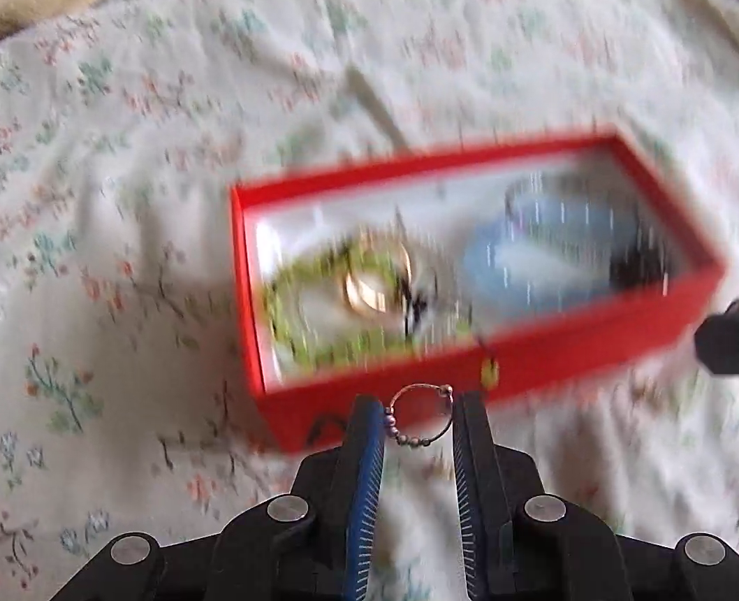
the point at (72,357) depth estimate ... 20.8 centimetres.
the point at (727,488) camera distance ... 16.5 centimetres.
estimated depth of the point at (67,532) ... 15.9 centimetres.
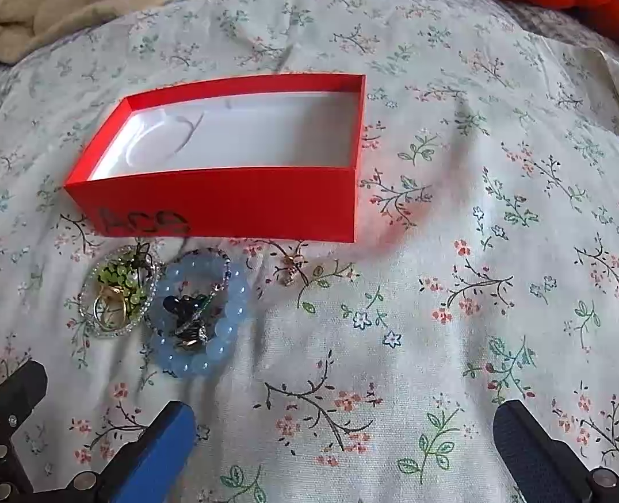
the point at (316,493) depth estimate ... 12.5 centimetres.
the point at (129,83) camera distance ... 36.9 centimetres.
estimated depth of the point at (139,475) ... 6.6 centimetres.
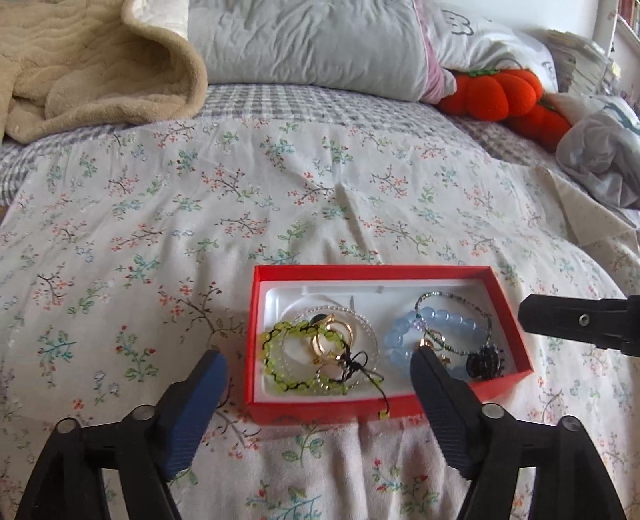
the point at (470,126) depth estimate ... 63.7 centimetres.
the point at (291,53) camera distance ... 52.2 centimetres.
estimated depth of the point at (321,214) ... 33.5 centimetres.
